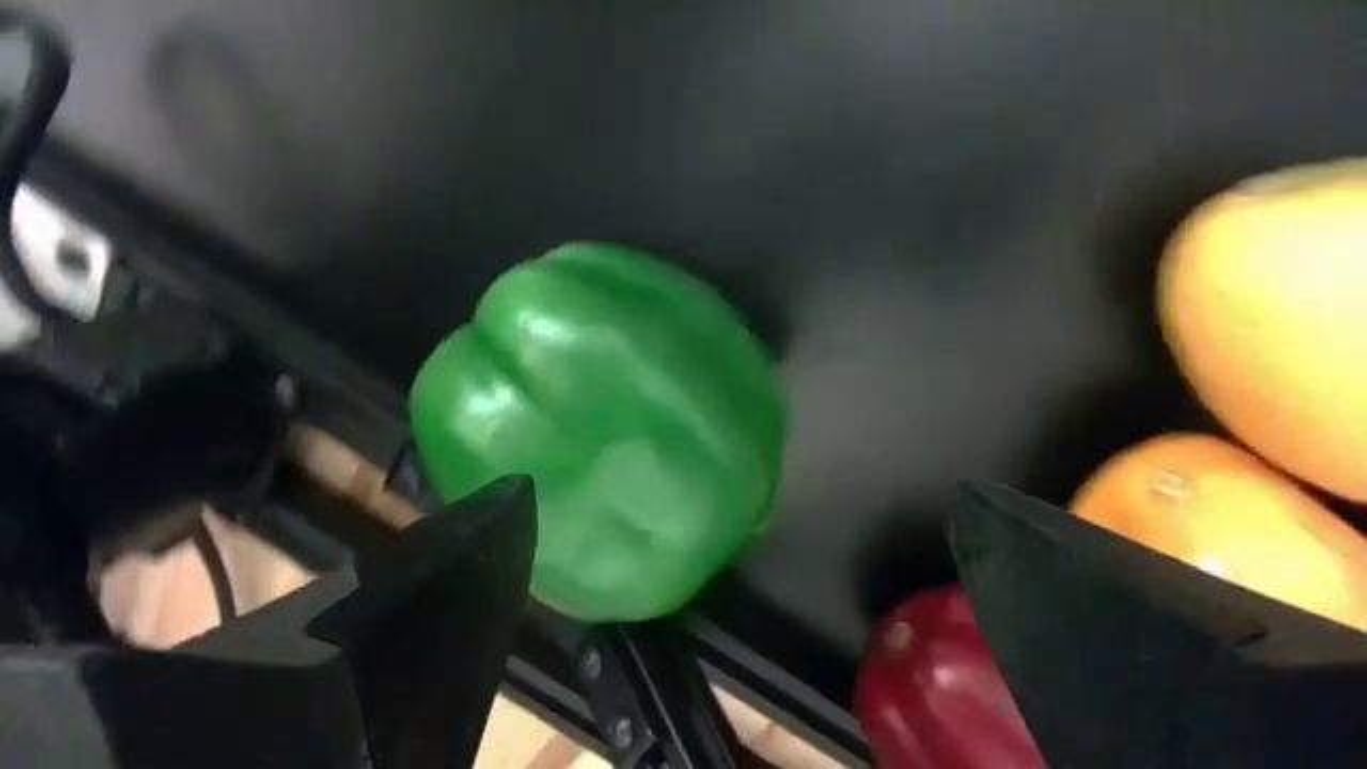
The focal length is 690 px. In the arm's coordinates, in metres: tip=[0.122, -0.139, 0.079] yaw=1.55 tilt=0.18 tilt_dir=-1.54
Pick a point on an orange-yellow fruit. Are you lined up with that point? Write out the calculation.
Orange-yellow fruit: pixel (1265, 259)
Where the gripper would land: (773, 402)
Gap right in the picture: about 0.092 m
Gap up in the picture: about 0.033 m
Picture right, in the arm's axes = (cos(yaw), sin(yaw)) = (cos(1.55), sin(1.55)) = (0.021, 1.000)
Picture up, in the arm's axes = (-sin(yaw), cos(yaw)) = (-1.000, 0.021)
Move = gap right * picture right + gap up * picture up = 0.092 * (0.021, 1.000) + 0.033 * (-1.000, 0.021) = (-0.031, 0.093) m
Goal = tip + move = (0.122, -0.139) + (-0.031, 0.093) = (0.091, -0.046) m
Length of the move = sqrt((-0.031)^2 + 0.093^2) = 0.098 m
Lined up (within 0.02 m)? 0.098 >= 0.02, so no
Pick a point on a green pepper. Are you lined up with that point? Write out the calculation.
Green pepper: pixel (601, 387)
Where the gripper would land: (773, 402)
Gap right in the picture: about -0.032 m
Gap up in the picture: about 0.009 m
Picture right, in the arm's axes = (cos(yaw), sin(yaw)) = (cos(1.55), sin(1.55)) = (0.021, 1.000)
Picture up, in the arm's axes = (-sin(yaw), cos(yaw)) = (-1.000, 0.021)
Move = gap right * picture right + gap up * picture up = -0.032 * (0.021, 1.000) + 0.009 * (-1.000, 0.021) = (-0.010, -0.032) m
Goal = tip + move = (0.122, -0.139) + (-0.010, -0.032) = (0.112, -0.171) m
Length of the move = sqrt((-0.010)^2 + (-0.032)^2) = 0.034 m
Lined up (within 0.02 m)? 0.034 >= 0.02, so no
